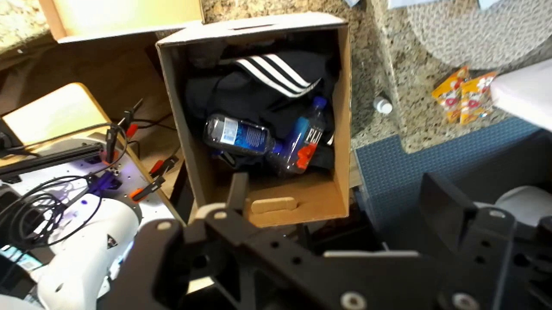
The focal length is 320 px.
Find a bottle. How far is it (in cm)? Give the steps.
Pixel: (234, 136)
Edges: (238, 154), (247, 121)
Size in the image = √((247 - 238)² + (154 - 121)²) = 34 px
Physical size ≈ 7.0 cm
Depth = focal length · physical size / size in the image = 320 · 7.0 / 34 = 65.9 cm
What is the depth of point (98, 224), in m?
0.771
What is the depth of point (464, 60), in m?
0.727
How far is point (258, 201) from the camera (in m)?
0.714
